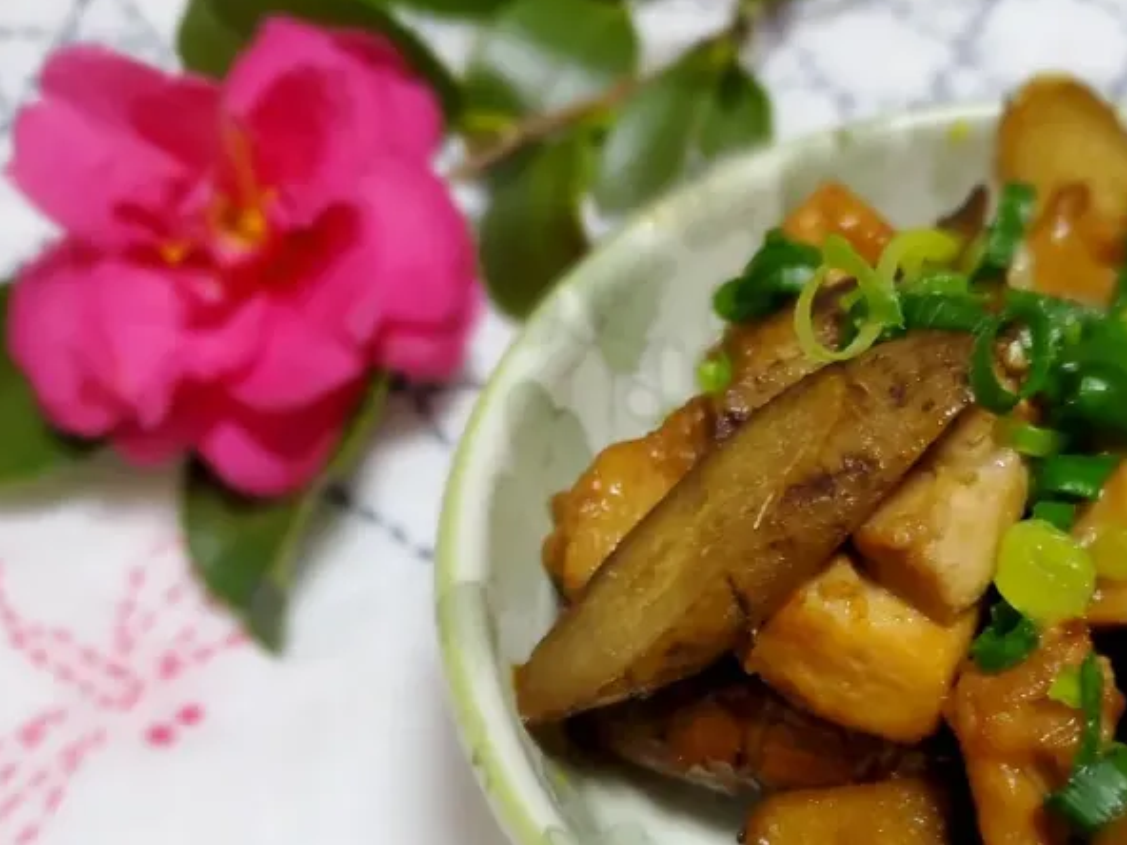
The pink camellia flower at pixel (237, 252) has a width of six centimetres.
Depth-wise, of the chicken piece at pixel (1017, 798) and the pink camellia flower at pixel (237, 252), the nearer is the chicken piece.
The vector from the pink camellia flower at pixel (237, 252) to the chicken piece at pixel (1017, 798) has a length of thirteen centimetres.
